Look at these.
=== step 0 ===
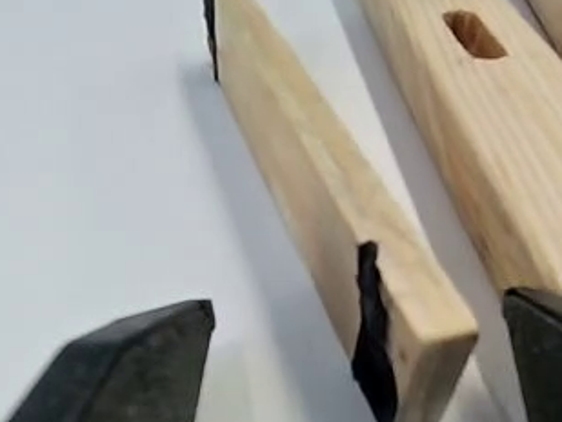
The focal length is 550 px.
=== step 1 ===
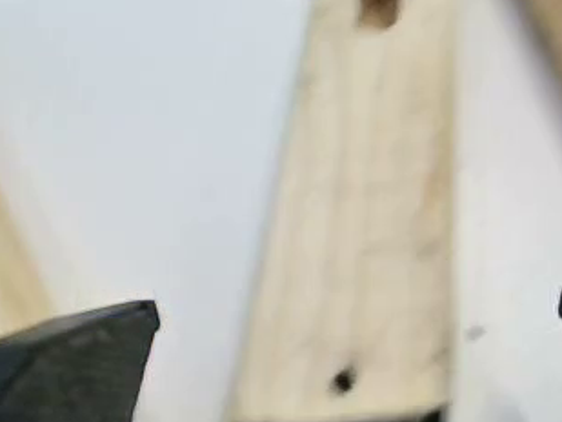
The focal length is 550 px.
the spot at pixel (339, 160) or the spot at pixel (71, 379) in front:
The spot at pixel (71, 379)
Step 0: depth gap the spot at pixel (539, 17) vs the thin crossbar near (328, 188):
0.129 meters
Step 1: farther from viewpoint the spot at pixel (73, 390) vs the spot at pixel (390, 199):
The spot at pixel (390, 199)
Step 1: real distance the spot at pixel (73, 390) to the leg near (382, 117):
0.095 meters
